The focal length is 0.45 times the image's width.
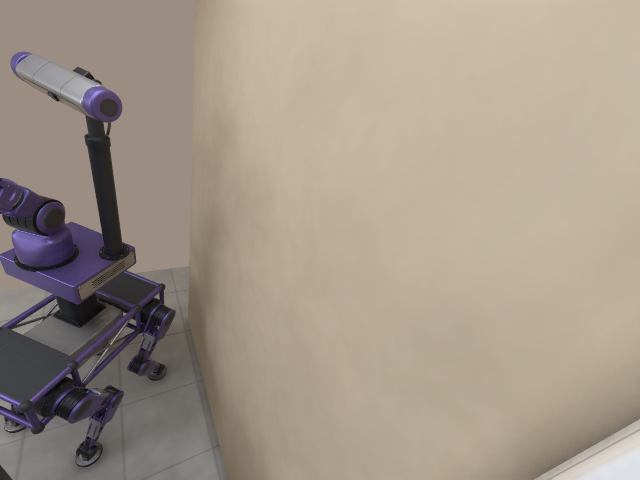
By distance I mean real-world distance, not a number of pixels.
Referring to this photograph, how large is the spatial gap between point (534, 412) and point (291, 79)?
1.848 ft

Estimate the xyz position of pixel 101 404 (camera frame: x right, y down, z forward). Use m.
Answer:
(-0.848, 0.639, 1.167)

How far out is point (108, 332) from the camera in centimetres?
114.8

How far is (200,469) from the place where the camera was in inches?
52.99

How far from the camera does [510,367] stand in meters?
0.262

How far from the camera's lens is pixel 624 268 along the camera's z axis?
0.195 m

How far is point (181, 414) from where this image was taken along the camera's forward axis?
1502mm

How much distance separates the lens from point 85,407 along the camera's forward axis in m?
1.015

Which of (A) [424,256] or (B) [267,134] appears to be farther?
(B) [267,134]

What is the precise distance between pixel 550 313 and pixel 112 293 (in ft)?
4.994

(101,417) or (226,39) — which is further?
(101,417)

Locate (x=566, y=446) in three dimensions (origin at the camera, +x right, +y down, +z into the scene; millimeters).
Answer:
(190, 159, 232)

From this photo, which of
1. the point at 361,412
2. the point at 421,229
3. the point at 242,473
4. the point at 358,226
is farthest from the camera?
the point at 242,473

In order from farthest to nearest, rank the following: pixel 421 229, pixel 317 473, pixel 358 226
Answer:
pixel 317 473 → pixel 358 226 → pixel 421 229

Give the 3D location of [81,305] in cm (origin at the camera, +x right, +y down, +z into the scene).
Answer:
(-88.2, 24.2, 111.1)

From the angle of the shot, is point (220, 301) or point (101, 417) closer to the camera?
point (220, 301)

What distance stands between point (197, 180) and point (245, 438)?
101.0 centimetres

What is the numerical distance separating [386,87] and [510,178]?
0.182 meters

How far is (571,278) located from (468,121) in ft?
0.504

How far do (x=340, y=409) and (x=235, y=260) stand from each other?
0.565 metres

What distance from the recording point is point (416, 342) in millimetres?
348

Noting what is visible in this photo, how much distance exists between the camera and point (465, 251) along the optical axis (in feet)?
0.941

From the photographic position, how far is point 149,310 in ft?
4.384
